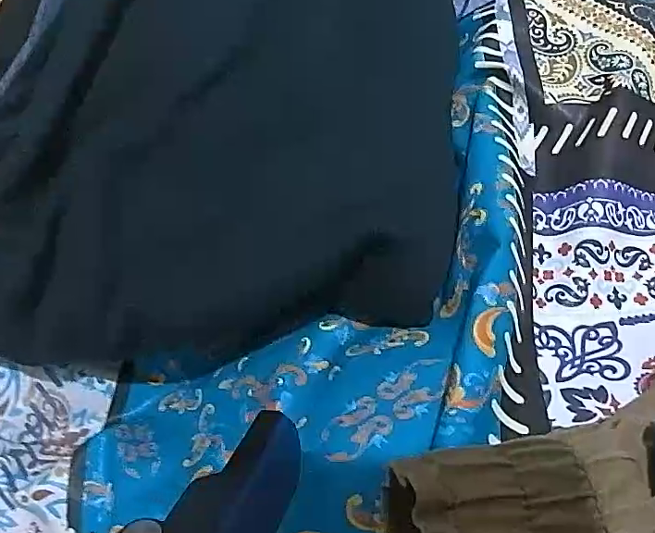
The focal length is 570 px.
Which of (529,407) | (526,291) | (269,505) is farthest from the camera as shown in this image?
(526,291)

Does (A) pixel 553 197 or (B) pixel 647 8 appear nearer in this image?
(A) pixel 553 197

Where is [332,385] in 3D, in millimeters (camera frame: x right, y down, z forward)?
(1, 40, 191)

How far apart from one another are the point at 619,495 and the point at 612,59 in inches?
7.17

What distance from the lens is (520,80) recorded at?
21.1 cm

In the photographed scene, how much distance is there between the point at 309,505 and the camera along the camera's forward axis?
0.497 feet

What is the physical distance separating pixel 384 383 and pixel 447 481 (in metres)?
0.076

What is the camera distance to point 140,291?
21.8 centimetres

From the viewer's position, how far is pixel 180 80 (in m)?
0.236

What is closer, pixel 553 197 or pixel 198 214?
pixel 553 197

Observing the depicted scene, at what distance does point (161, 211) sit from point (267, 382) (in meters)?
0.079

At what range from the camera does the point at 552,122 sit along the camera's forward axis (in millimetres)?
200

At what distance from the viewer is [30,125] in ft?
0.686

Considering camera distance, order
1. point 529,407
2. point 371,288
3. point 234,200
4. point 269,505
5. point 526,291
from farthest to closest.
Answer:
point 234,200 → point 371,288 → point 526,291 → point 529,407 → point 269,505

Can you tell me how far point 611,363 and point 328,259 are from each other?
0.097 metres

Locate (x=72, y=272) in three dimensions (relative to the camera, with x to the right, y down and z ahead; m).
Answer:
(-0.105, 0.002, 0.216)

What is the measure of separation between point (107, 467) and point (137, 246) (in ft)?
0.303

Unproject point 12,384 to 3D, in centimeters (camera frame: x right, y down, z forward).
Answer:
(-15.4, 5.3, 23.8)

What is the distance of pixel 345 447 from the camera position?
16.0 centimetres

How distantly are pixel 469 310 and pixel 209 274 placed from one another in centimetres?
10.2

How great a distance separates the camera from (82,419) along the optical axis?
0.242 meters

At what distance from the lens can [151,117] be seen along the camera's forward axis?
0.755 feet

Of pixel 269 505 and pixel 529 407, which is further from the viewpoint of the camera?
pixel 529 407
